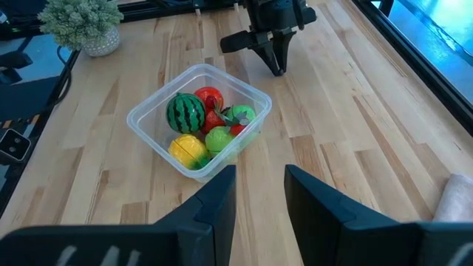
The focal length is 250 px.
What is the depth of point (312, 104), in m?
0.447
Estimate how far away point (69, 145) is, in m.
0.435
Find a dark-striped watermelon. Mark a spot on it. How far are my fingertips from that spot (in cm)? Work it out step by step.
Where the fingertips would meet: pixel (265, 174), depth ≈ 10.9 cm
Dark-striped watermelon: pixel (185, 109), depth ≈ 36.9 cm
Ahead = object depth − fingertip depth = 36.9 − 10.9 = 26.0 cm
Right of the fingertips ≈ -9.7 cm
Down from the fingertips ≈ -5.4 cm
Straight-line distance = √(ahead² + right² + down²) = √(26.0² + (-9.7)² + (-5.4)²) = 28.3 cm
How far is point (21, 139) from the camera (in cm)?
42.3
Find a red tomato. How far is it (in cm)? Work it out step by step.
Position in the image: (209, 94)
Edge pixels: (204, 104), (219, 91)
Apparent size = √((219 − 204)² + (104 − 91)²) = 20 px
Actual size ≈ 3.4 cm
Depth = focal length × actual size / apparent size = 250 × 3.4 / 20 = 42.5 cm
